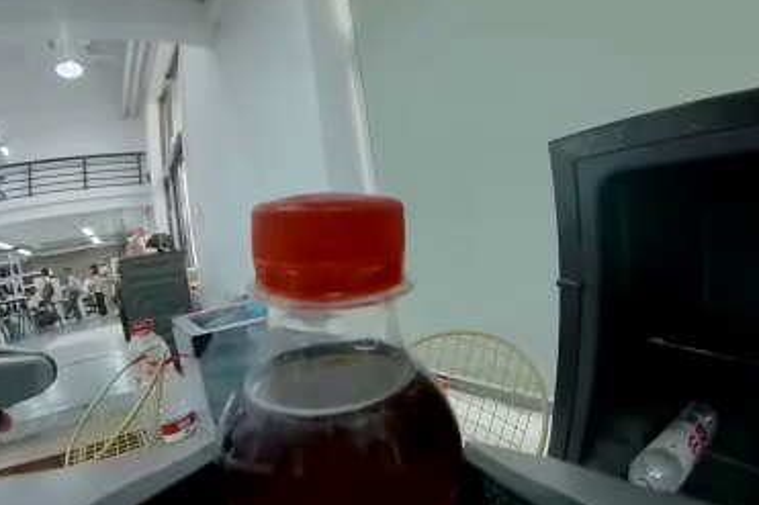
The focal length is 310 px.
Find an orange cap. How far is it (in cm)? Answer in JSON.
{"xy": [332, 248], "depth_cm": 6.9}
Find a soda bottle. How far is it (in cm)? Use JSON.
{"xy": [340, 440], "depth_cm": 7.3}
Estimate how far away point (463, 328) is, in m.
1.003
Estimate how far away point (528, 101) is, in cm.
68.7
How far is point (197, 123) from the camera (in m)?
2.294
